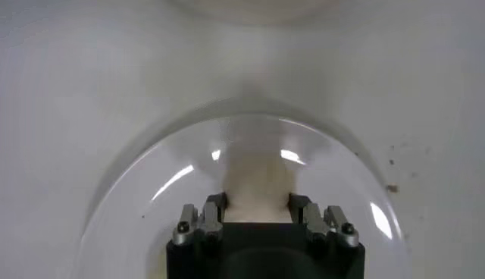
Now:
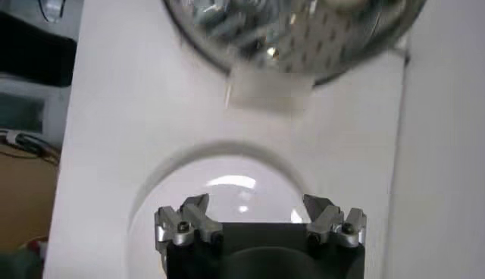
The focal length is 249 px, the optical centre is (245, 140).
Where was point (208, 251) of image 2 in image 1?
on the gripper
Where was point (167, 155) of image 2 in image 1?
[131, 133]
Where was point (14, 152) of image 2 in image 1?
out of view
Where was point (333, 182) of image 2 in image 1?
[411, 139]
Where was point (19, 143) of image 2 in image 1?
out of view
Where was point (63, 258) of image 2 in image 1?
out of view
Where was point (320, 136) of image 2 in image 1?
[377, 68]
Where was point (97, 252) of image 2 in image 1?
out of view
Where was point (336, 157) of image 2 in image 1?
[407, 98]
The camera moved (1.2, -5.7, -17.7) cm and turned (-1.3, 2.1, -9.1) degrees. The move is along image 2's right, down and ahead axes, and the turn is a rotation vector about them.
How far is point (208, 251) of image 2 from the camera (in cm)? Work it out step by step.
Match in image 1: it moves with the camera, so can't triangulate
Depth by eye: about 13.8 cm
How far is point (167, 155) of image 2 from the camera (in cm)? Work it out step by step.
Match in image 1: (131, 133)
Lens distortion: small
Corrected for the turn = (131, 133) rotated by (1.3, -2.1, 9.1) degrees = (123, 108)
Parallax in y = 108 - 155 = -47 px
Pixels from centre = 108 - 140 = -32 px
Depth = (focal length * move down - pixels from centre * move ahead) / parallax = (249 * (-5.7) - (-32) * (-17.7)) / (-47) = (-1419.3 - 566.4) / (-47) = -1985.7 / (-47) = 42.2 cm
